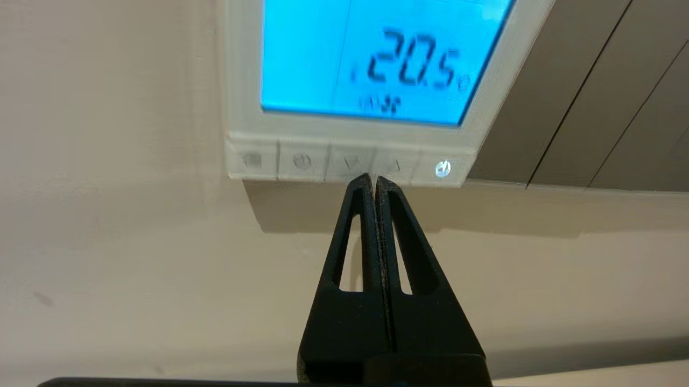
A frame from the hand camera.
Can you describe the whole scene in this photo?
A black two-fingered gripper reaches up towards a pale wall-mounted control panel with a glowing blue display. A row of buttons runs along the panel's lower edge, and grey panelling with dark lines is visible to the right. The wall around it is a plain cream or beige colour.

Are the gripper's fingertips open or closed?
Closed, or very nearly so

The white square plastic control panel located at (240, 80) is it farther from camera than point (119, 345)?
No.

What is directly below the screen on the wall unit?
A row of buttons

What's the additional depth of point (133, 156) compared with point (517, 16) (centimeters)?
2.5

